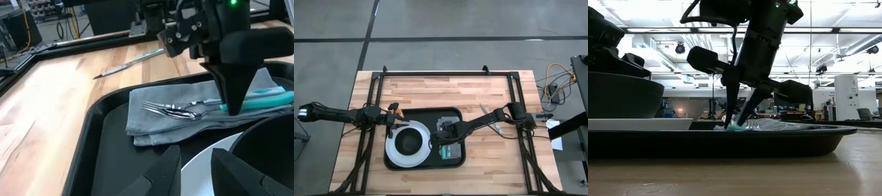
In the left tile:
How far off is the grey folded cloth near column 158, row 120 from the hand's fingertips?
approx. 21.2 centimeters
